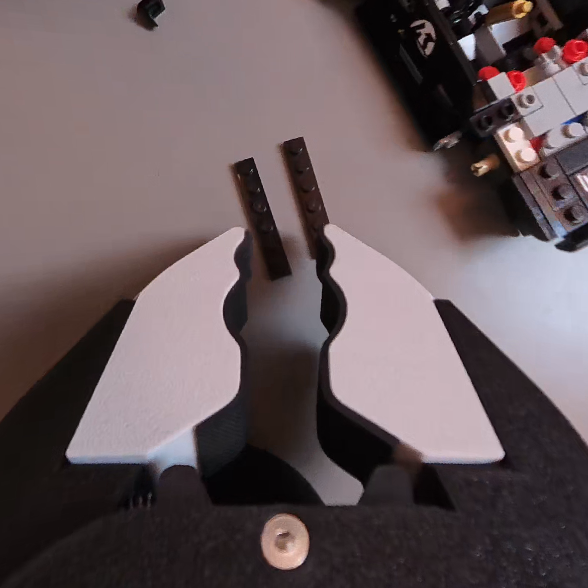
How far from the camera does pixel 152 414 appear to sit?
7.1 cm

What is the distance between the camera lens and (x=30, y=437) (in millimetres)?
67

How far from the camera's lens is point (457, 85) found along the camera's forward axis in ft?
0.44

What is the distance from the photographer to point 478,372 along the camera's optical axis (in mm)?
79

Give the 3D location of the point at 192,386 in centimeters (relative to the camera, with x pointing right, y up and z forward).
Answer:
(-1.9, -1.6, 7.5)

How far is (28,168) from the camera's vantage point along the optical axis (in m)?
0.15

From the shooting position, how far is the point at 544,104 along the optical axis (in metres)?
0.13

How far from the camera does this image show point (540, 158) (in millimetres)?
136

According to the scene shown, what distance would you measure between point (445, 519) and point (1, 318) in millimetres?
168

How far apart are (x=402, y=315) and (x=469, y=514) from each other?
1.63 inches

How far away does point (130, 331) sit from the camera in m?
0.09

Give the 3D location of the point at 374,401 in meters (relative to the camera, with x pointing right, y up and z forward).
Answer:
(0.014, -0.018, 0.074)

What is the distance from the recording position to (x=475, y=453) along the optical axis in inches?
2.62

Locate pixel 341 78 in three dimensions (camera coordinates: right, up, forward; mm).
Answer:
(19, 88, 156)

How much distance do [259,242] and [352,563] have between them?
120mm
